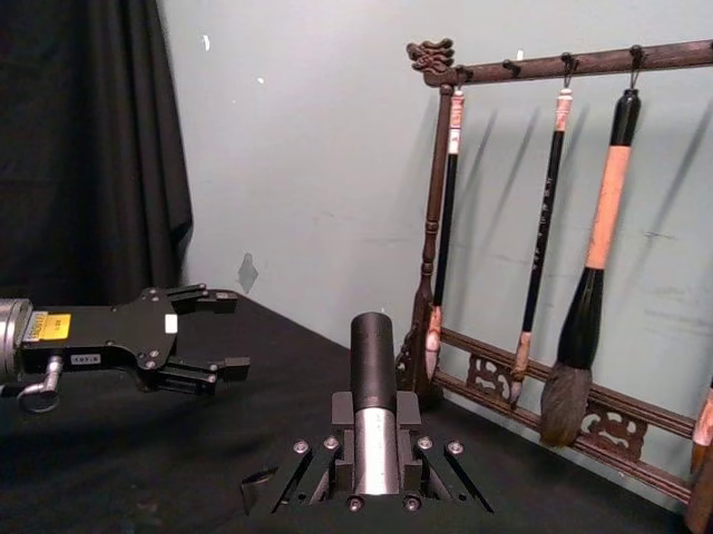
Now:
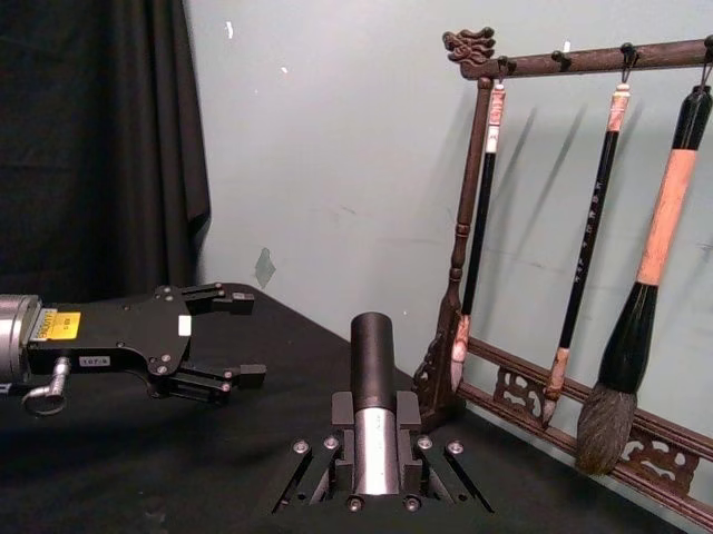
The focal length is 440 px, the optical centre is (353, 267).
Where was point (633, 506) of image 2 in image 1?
[597, 477]
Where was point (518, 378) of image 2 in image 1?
[488, 364]
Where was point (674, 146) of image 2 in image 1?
[611, 143]
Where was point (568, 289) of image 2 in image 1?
[528, 277]
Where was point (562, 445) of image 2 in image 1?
[528, 423]
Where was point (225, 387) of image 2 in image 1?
[211, 379]
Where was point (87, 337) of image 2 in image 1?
[78, 337]
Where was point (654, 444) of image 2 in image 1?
[609, 415]
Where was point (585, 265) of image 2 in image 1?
[541, 254]
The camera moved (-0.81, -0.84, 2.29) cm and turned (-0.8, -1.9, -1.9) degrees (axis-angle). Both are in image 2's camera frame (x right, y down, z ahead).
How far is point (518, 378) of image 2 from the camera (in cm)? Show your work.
In image 1: (488, 364)
Lens distortion: small
With the camera's turn undone = (488, 364) rotated by (0.8, 1.9, 1.9) degrees = (500, 363)
Shift in x = 500 - 518 = -18 px
Pixels from centre = 500 - 353 = 147 px
Depth = (focal length * move right - pixels from centre * move ahead) / shift = (440 * (-0.81) - 147 * 2.29) / (-18) = (-356.4 - 336.63) / (-18) = -693.03 / (-18) = 38.5 cm
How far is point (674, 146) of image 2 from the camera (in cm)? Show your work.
In image 1: (611, 143)
Lens distortion: small
With the camera's turn undone = (611, 143) rotated by (0.8, 1.9, 1.9) degrees = (636, 143)
Shift in x = 636 - 674 = -38 px
Pixels from centre = 636 - 353 = 283 px
Depth = (focal length * move right - pixels from centre * move ahead) / shift = (440 * (-0.81) - 283 * 2.29) / (-38) = (-356.4 - 648.07) / (-38) = -1004.47 / (-38) = 26.4 cm
